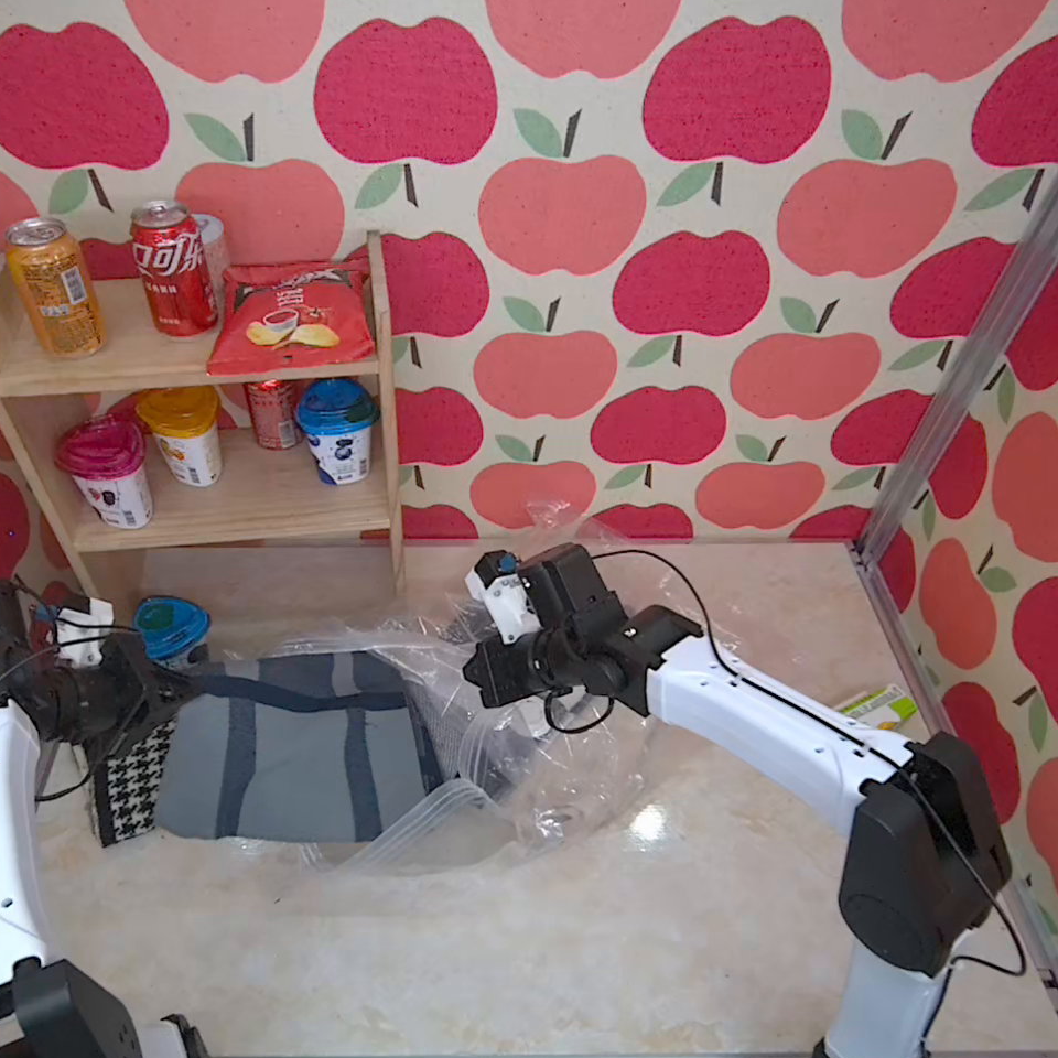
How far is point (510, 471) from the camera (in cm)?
117.6
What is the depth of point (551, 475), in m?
1.184
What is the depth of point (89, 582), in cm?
98.9
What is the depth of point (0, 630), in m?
0.586
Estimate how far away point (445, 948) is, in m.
0.859
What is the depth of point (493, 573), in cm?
78.9
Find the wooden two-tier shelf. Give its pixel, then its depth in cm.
(133, 444), 89.8 cm
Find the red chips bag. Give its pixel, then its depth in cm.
(316, 310), 78.8 cm
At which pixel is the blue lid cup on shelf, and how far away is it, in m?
(337, 416), 0.939 m
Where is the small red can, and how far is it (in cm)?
(270, 402), 97.6 cm
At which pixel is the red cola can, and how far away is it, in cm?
(166, 240), 74.9 cm
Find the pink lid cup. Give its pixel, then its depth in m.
(107, 456), 0.877 m
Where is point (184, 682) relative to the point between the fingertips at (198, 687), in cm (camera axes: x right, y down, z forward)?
-0.8, -0.5, -1.6
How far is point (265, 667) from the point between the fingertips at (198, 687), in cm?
7.2
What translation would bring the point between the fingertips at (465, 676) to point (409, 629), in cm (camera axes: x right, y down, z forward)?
-6.1, -5.0, 1.4
